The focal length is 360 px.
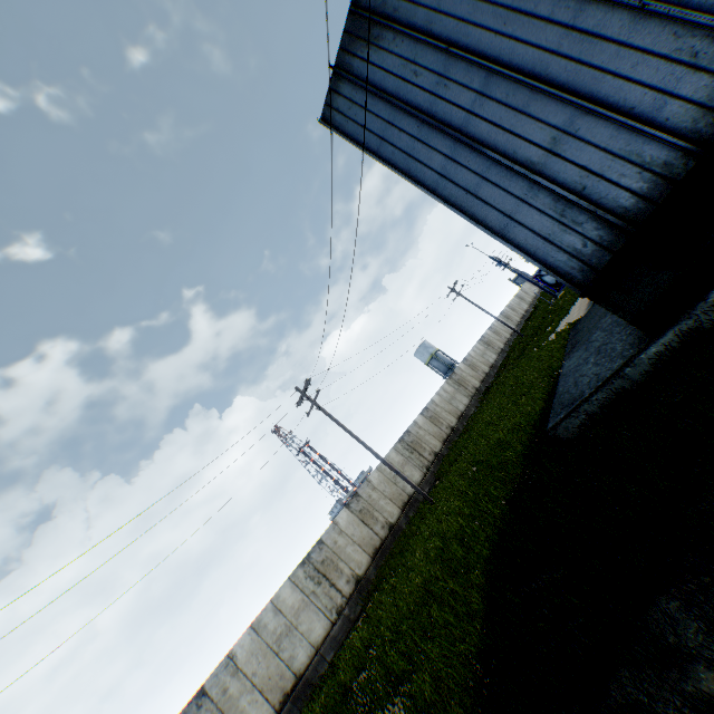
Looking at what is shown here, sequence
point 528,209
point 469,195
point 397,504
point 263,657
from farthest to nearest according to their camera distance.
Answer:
1. point 397,504
2. point 263,657
3. point 469,195
4. point 528,209

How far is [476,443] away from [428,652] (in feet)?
37.5

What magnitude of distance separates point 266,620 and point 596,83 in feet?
68.1

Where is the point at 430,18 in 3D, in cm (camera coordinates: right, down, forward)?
(176, -814, 859)

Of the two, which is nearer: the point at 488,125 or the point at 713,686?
the point at 713,686

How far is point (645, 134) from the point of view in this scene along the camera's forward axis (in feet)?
21.2

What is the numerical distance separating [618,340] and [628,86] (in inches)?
207

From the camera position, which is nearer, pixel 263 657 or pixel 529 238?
pixel 529 238

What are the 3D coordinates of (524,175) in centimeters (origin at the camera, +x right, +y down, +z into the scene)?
(374, -404, 796)

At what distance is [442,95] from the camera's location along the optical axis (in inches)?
347

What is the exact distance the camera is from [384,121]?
396 inches

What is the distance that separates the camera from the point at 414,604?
33.8 ft

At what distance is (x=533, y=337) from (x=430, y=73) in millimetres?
25573

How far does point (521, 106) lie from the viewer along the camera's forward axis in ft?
25.3

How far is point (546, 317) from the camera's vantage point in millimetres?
30906

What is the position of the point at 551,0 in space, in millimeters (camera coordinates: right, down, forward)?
(3787, -6934, 6945)

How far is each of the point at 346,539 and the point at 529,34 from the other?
21.0m

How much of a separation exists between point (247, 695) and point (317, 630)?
3.43m

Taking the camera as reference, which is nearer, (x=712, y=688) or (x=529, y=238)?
(x=712, y=688)

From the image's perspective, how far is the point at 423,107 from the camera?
920 cm

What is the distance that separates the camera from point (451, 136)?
8883 millimetres

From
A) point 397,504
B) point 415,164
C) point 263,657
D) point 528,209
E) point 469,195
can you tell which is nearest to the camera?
point 528,209

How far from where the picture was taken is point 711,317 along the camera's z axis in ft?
21.2
